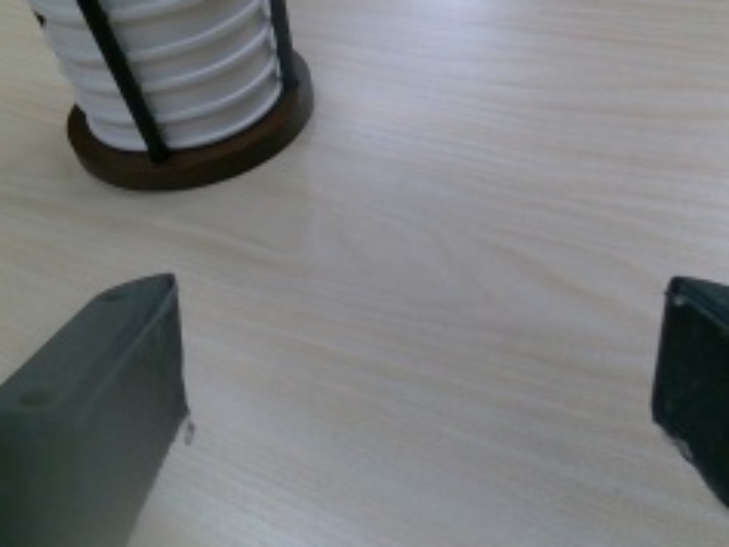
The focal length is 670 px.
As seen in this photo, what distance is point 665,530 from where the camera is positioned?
153 millimetres

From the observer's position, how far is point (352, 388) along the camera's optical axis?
189mm

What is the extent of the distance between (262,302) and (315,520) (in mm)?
76

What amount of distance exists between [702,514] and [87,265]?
0.668 feet

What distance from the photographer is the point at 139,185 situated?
0.26 metres

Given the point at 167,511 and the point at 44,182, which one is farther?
the point at 44,182

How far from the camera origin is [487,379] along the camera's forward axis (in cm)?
18.6

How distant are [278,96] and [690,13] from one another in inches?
7.78

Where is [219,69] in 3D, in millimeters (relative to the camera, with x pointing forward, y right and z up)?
(244, -53, 75)

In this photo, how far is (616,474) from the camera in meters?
0.16

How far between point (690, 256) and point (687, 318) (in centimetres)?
13.3

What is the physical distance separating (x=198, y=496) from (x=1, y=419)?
0.12 m

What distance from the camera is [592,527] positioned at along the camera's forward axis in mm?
155

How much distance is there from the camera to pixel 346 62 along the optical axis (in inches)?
12.42

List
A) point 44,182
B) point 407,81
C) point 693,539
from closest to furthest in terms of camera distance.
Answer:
1. point 693,539
2. point 44,182
3. point 407,81

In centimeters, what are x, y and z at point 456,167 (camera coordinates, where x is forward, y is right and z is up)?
(25.2, 3.5, 4.0)

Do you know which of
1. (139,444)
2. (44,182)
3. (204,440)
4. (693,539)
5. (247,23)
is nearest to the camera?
(139,444)

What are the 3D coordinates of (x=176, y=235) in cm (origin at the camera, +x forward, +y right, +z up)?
(24.3, -6.8, 1.4)

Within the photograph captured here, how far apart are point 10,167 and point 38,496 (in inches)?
10.31

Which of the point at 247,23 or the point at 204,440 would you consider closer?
the point at 204,440

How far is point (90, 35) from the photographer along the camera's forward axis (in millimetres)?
227

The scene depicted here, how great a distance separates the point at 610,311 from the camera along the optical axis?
0.20m

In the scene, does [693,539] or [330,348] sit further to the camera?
[330,348]
